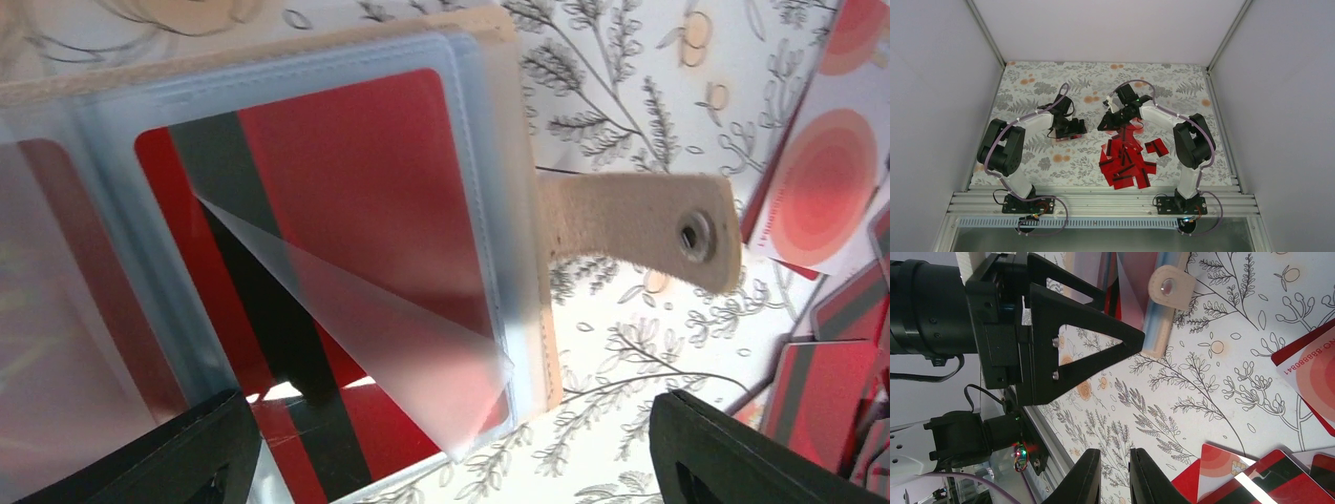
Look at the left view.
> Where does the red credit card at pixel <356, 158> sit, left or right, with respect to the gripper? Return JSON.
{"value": "left"}
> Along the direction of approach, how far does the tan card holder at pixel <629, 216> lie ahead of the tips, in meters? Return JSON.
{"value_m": 0.022}
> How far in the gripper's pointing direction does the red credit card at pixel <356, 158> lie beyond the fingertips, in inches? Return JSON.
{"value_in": 0.5}
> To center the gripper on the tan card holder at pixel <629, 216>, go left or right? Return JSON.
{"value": "right"}
